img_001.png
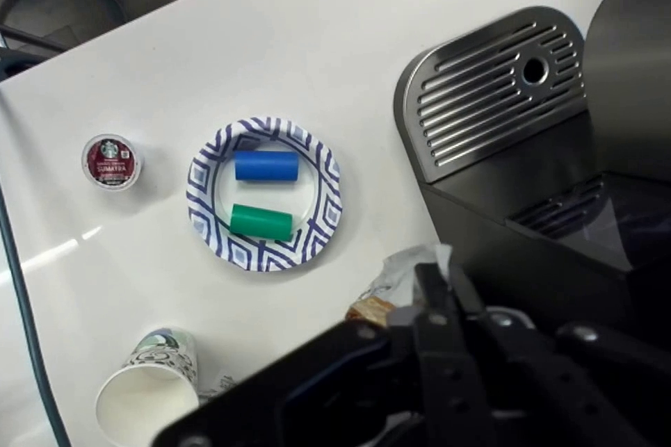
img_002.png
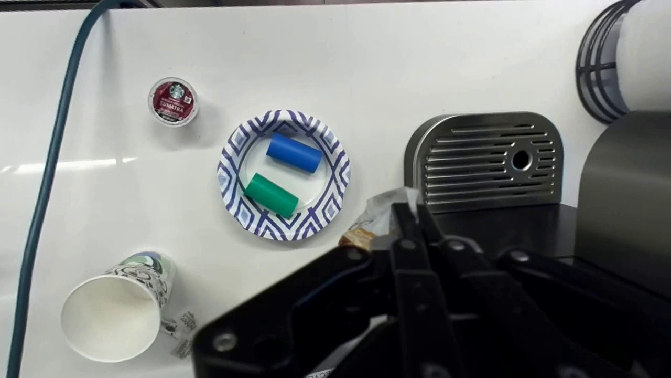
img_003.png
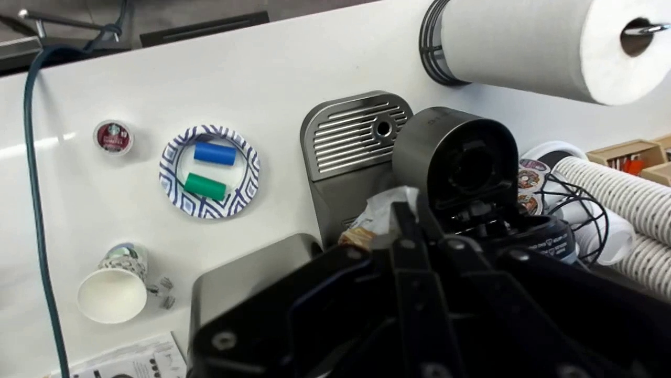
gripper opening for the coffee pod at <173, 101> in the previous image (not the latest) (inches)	1.9
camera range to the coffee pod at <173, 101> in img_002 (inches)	15.7
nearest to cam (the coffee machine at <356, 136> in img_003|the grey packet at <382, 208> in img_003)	grey packet
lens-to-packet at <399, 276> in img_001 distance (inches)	6.8
